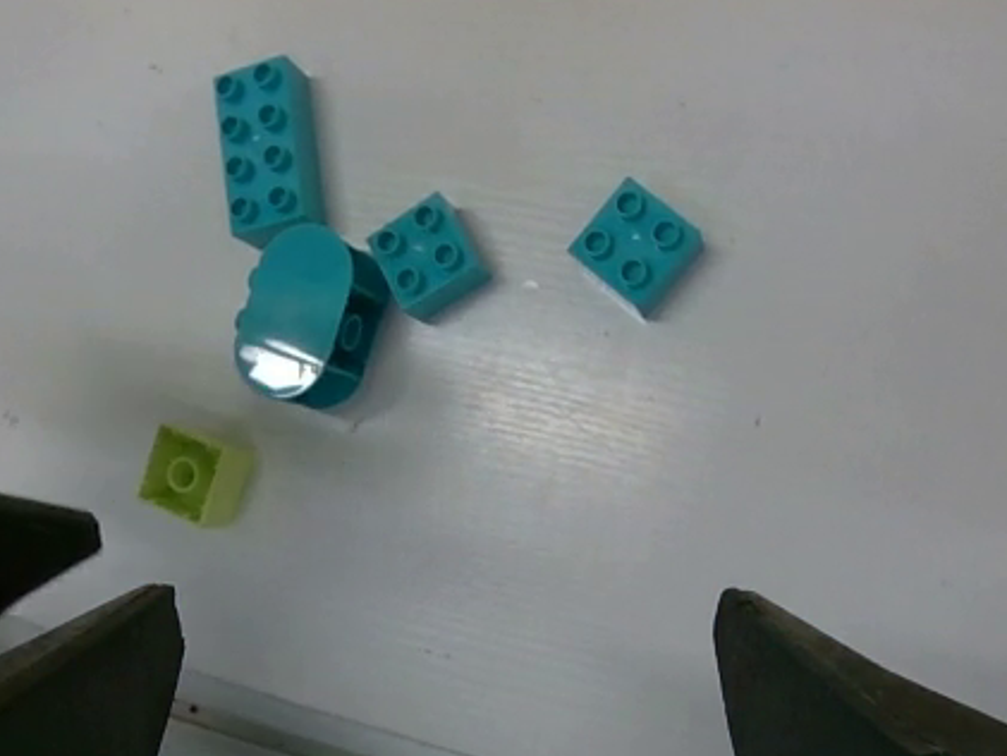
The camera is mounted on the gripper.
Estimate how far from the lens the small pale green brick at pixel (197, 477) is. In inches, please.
Looks like 13.8 in.
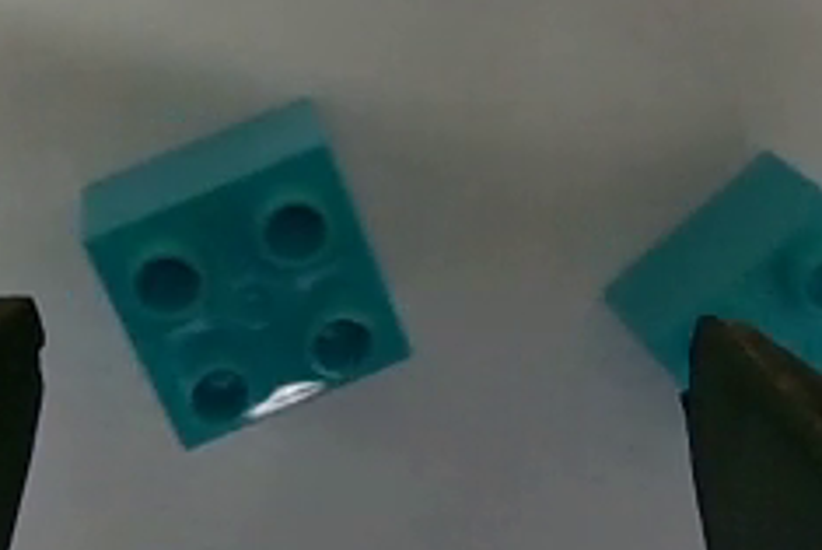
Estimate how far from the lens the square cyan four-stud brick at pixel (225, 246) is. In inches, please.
Looks like 6.4 in.
